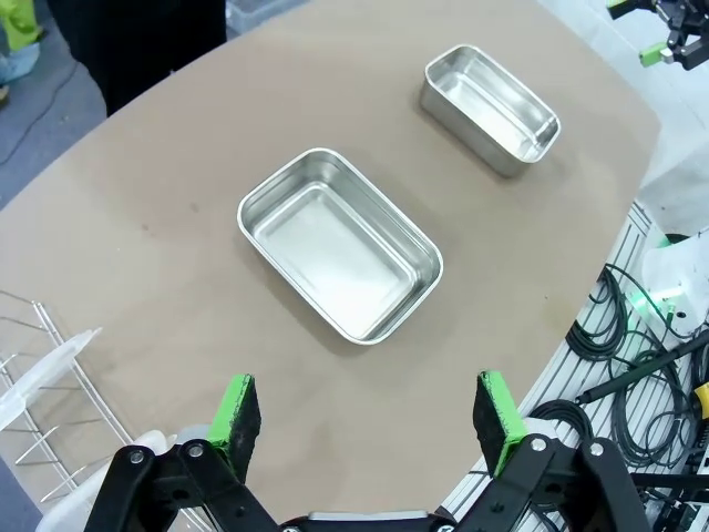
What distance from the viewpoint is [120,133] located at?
413 millimetres

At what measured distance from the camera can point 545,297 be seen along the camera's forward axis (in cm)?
45.5

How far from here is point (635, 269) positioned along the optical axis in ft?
2.219

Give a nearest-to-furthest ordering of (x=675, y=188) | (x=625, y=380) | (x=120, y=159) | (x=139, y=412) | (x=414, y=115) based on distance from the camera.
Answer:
(x=139, y=412) < (x=120, y=159) < (x=414, y=115) < (x=625, y=380) < (x=675, y=188)

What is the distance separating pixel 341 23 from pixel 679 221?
6.431 ft

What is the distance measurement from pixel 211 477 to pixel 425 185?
1.401ft

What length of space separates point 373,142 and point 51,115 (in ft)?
5.255

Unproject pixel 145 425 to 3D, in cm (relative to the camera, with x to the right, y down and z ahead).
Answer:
(-20.3, 15.1, 33.3)

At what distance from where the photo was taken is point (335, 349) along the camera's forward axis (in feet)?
1.279

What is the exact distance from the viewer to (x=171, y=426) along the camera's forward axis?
1.109 feet

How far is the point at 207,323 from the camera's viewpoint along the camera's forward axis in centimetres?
37.4

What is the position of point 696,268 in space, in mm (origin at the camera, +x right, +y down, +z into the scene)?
(645, -1, 558)

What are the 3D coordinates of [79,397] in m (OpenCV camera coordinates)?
(-0.279, 0.130, 0.325)

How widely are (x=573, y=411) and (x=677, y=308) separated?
0.335 m

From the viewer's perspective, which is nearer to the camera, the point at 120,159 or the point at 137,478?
the point at 137,478

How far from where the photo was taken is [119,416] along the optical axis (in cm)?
32.9

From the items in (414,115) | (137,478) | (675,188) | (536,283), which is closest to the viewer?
(137,478)

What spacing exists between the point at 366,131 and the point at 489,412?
416mm

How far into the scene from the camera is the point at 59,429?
30.9 centimetres

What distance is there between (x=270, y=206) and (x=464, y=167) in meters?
0.246

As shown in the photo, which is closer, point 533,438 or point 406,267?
point 533,438

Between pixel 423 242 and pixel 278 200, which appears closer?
pixel 423 242

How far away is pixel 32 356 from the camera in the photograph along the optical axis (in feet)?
1.062
